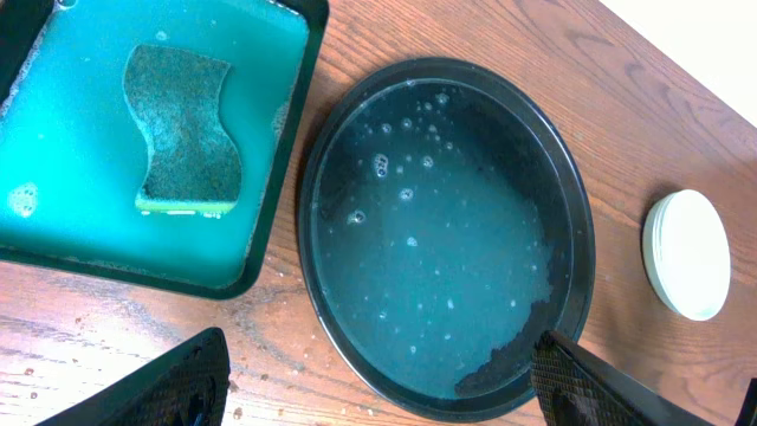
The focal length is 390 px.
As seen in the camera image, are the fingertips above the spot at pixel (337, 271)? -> No.
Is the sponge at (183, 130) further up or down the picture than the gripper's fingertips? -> Up.
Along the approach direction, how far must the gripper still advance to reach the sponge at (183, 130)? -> Approximately 7.8 in.
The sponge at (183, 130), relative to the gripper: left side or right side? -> Left.
